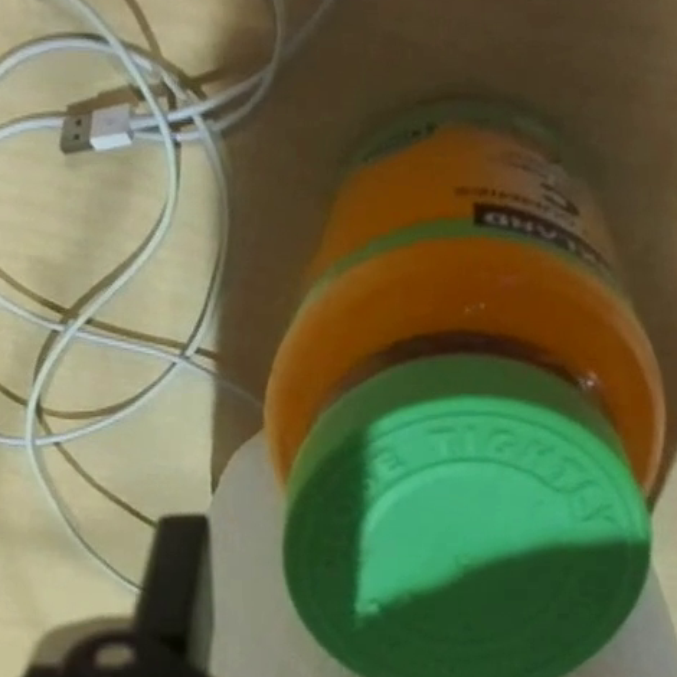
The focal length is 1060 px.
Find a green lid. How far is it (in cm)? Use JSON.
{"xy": [465, 513], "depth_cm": 19.3}
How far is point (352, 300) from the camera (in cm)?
22.3
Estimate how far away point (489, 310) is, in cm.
21.3
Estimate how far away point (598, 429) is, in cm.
19.0
